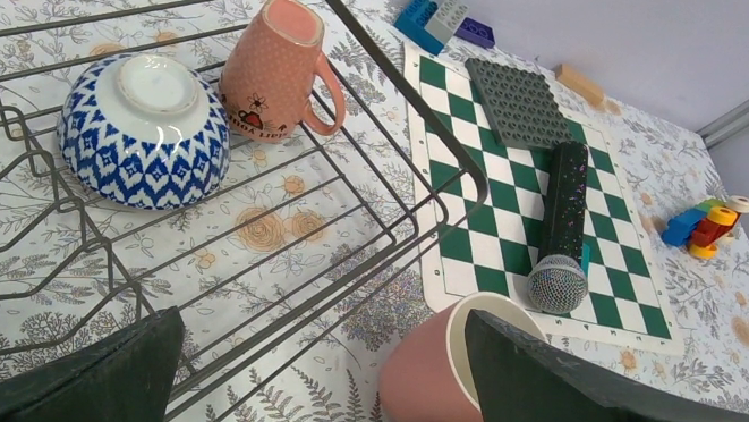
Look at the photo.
Query: Say someone nudges the blue bowl at <145, 129> straight away from the middle of the picture. Would it slide left or right?
Result: left
Query: After a vertical flip of this frame, where would the blue bowl at <145, 129> appear: left or right?
Result: left
